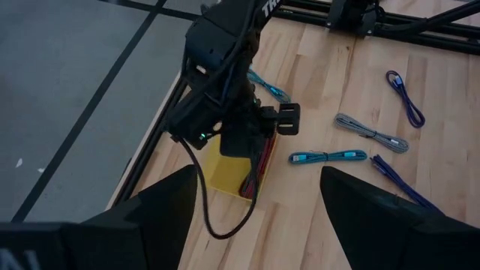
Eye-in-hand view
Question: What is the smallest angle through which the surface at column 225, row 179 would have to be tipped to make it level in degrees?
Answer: 1

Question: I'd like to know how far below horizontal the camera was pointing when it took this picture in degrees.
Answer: 66

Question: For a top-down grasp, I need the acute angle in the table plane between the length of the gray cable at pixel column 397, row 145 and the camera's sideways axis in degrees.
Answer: 30

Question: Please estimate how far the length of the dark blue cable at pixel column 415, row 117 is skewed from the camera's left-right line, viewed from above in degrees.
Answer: 78

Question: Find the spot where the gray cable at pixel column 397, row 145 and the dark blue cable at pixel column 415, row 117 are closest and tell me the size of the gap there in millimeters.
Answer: 53

